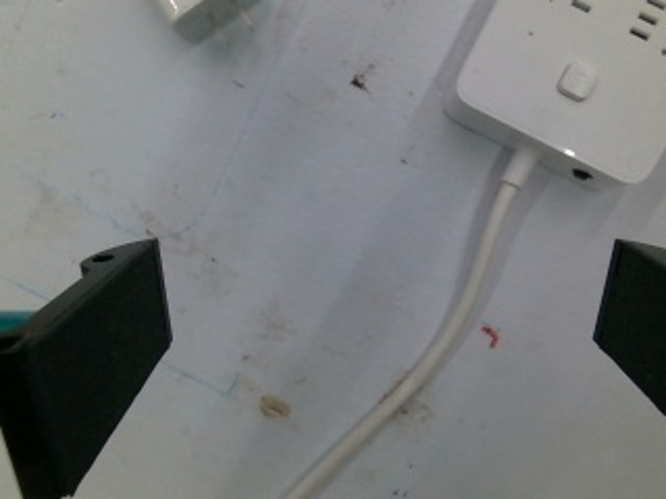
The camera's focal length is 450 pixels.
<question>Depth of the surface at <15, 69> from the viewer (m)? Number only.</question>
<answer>0.230</answer>
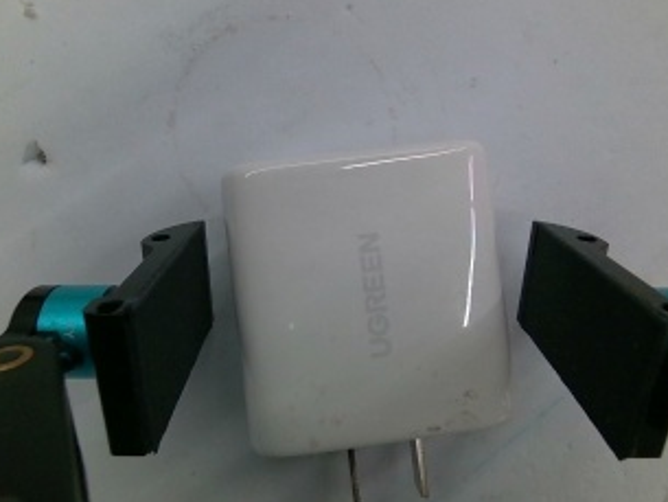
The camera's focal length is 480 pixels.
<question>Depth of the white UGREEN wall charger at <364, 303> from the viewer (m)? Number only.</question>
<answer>0.077</answer>
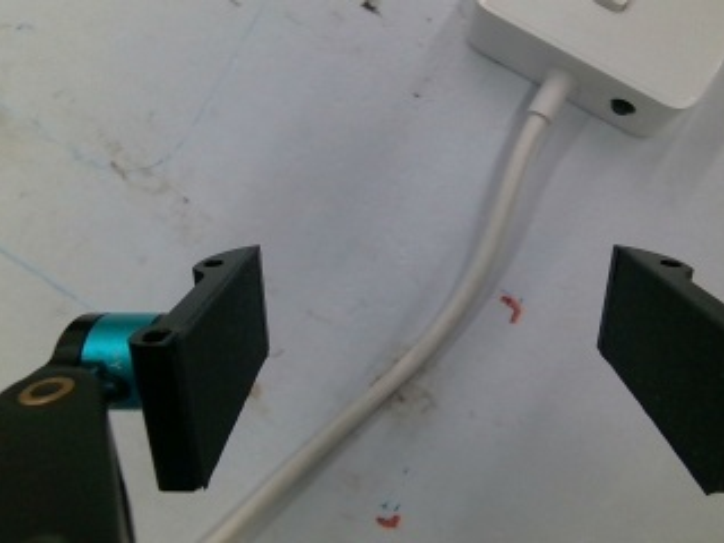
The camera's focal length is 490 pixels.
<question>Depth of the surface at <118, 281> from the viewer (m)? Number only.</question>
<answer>0.212</answer>
